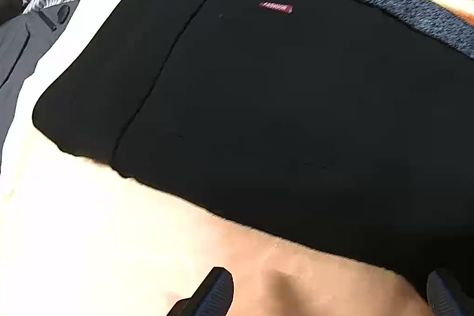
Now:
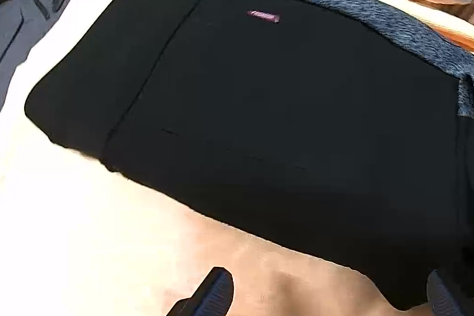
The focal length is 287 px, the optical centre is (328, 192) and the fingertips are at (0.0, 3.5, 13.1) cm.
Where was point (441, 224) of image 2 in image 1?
[473, 214]
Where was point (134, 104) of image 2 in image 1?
[143, 107]
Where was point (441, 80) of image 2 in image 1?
[466, 65]
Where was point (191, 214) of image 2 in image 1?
[211, 218]
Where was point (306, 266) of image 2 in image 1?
[334, 267]
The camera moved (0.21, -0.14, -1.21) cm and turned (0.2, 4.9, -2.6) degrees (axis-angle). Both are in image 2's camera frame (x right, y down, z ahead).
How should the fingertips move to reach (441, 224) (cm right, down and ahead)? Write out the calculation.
Same point in image 1: (473, 214)
Lens distortion: too large to triangulate
Depth by eye ≈ 17.9 cm
Right of the camera ≈ 7.4 cm
Down from the camera ≈ 2.1 cm
Offset = (right, down, depth) - fingertips = (7.4, 2.1, 17.9) - (0.0, 3.5, 13.1) = (7.4, -1.4, 4.8) cm
Between the fingers? no
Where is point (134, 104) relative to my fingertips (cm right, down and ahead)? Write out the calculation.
Same point in image 1: (143, 107)
Lens distortion: too large to triangulate
Depth by eye ≈ 14.5 cm
Right of the camera ≈ -12.3 cm
Down from the camera ≈ -5.6 cm
Offset = (right, down, depth) - fingertips = (-12.3, -5.6, 14.5) - (0.0, 3.5, 13.1) = (-12.3, -9.1, 1.4) cm
Between the fingers? no
